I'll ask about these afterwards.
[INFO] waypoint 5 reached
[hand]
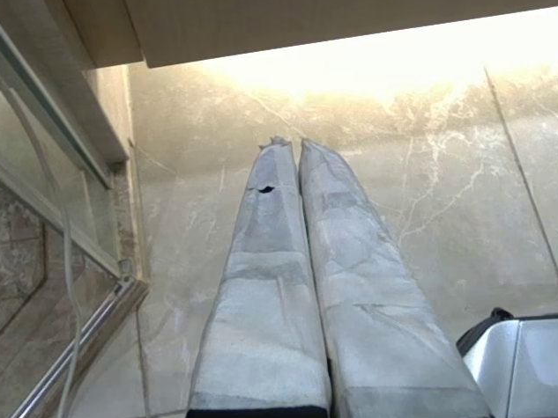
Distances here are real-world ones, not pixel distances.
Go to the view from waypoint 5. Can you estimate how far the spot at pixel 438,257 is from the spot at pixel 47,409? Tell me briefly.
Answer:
It's about 0.558 metres.
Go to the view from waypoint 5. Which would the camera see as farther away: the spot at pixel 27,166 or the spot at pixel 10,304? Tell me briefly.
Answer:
The spot at pixel 10,304, I'd say.
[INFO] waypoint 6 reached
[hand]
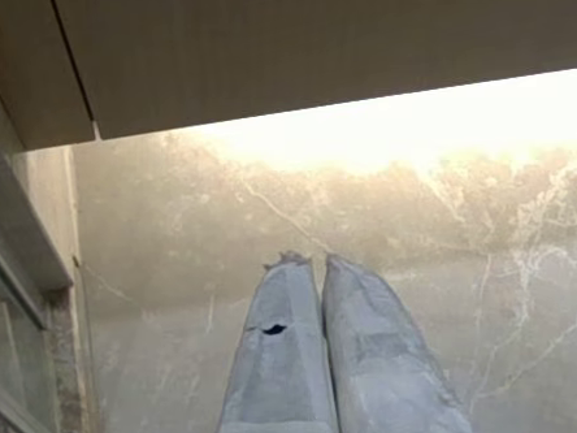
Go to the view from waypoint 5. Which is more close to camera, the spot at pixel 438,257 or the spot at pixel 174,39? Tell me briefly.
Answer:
The spot at pixel 174,39, it seems.
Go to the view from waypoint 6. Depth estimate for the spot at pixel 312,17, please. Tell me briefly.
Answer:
0.614 metres from the camera.
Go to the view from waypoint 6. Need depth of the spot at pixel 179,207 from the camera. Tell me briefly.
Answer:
Around 0.910 metres.
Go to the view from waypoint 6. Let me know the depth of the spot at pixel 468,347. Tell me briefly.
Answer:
0.836 metres from the camera.
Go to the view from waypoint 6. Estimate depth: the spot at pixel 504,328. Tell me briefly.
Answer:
Around 0.847 metres.
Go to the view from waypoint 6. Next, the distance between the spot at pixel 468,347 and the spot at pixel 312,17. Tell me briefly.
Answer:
About 0.386 metres, straight-line.
